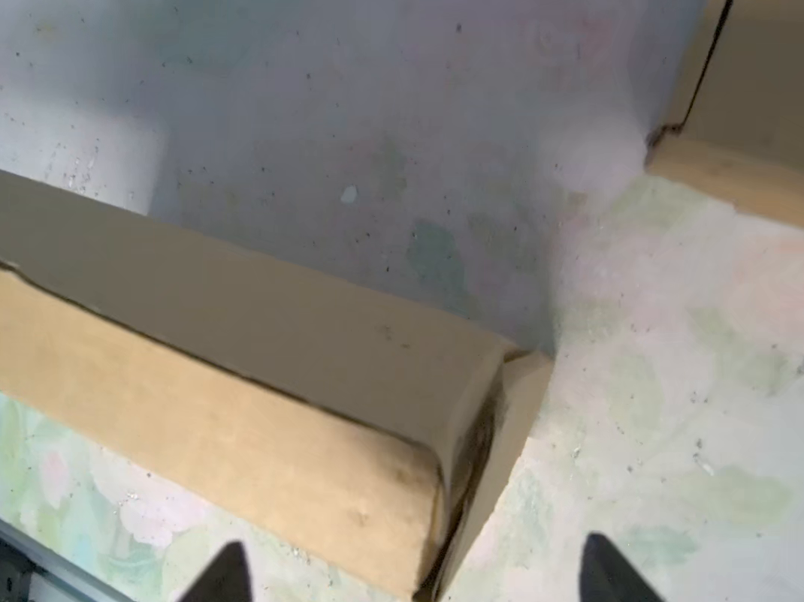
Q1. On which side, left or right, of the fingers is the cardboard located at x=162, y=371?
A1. Left, judging by the image.

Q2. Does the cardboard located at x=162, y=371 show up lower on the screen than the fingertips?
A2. No.

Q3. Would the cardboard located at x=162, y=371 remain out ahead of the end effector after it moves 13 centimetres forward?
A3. No.

